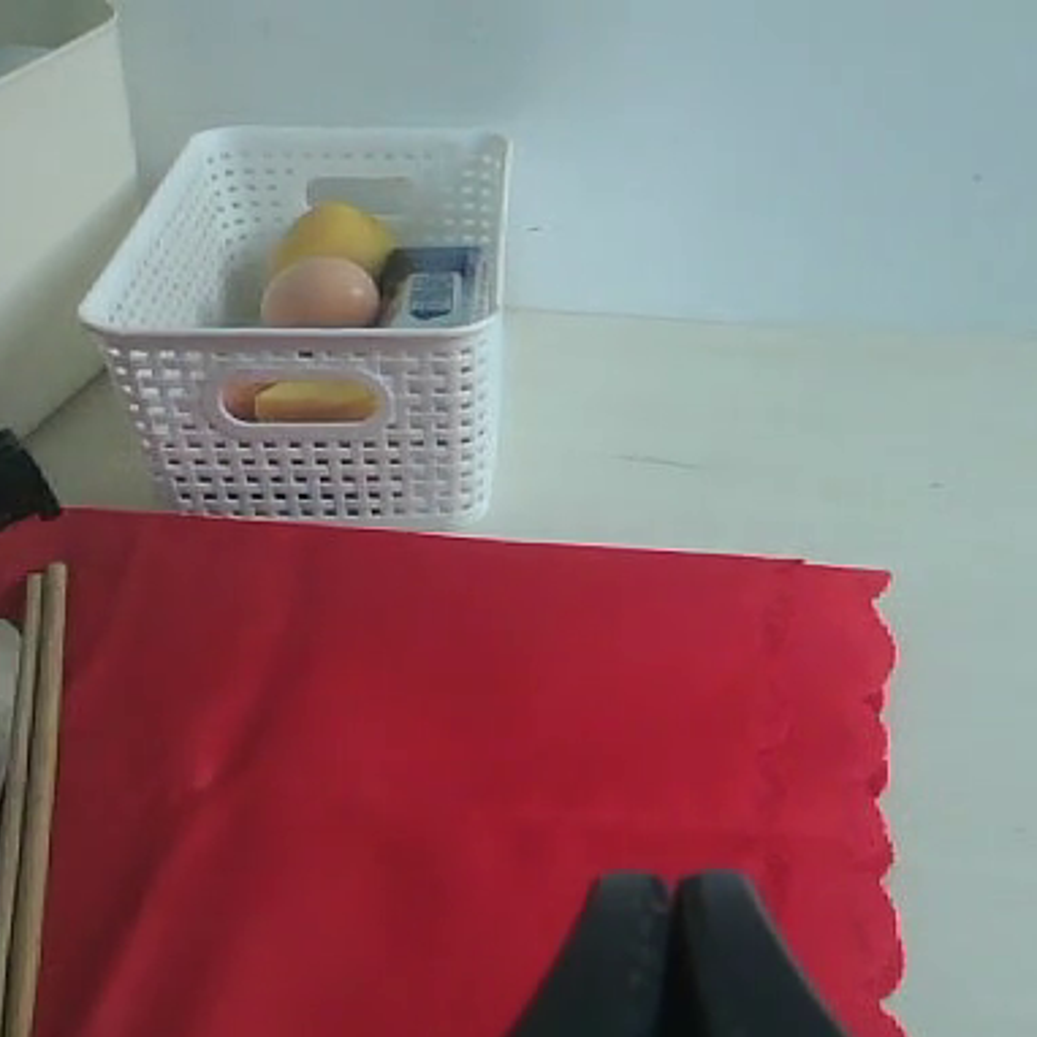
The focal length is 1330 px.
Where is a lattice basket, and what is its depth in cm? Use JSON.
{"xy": [175, 297], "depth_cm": 56.7}
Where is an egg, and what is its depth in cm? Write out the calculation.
Pixel: (316, 291)
Opposite edges: (267, 291), (378, 291)
Apparent size = 378 − 267 = 111 px
Real size ≈ 4.8 cm
Depth = focal length × real size / apparent size = 1330 × 4.8 / 111 = 57.5 cm
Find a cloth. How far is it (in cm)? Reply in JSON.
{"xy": [362, 753], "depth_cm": 41.9}
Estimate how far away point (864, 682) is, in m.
0.445
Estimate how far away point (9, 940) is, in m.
0.362
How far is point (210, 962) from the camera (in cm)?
35.9
